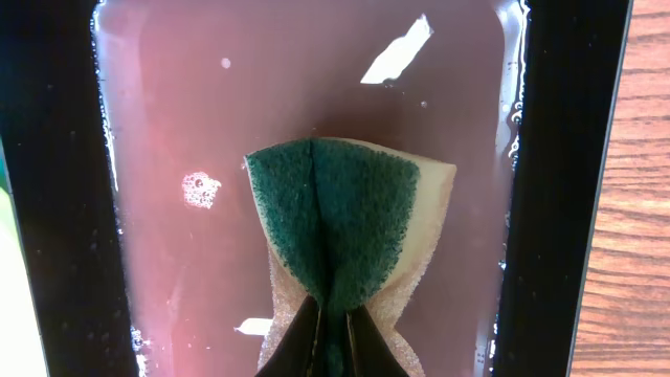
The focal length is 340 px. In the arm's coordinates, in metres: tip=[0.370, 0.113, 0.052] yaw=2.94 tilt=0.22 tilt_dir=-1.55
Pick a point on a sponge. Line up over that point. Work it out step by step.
Sponge: at (382, 228)
Spot straight below the gripper: (331, 311)
Error right in the image ≈ 0.013 m
Error up in the image ≈ 0.024 m
Image right, in the arm's axes = (cos(yaw), sin(yaw)) = (cos(2.94), sin(2.94)) = (-0.980, 0.200)
Image up, in the arm's axes = (-sin(yaw), cos(yaw)) = (-0.200, -0.980)
Move = error right × image right + error up × image up = 0.013 × (-0.980, 0.200) + 0.024 × (-0.200, -0.980) = (-0.018, -0.021) m
Target = tip + move = (0.370, 0.113) + (-0.018, -0.021) = (0.352, 0.092) m
Length of the move = √((-0.018)² + (-0.021)²) = 0.028 m
Already lined up (within 0.02 m)? 0.028 ≥ 0.02, so no
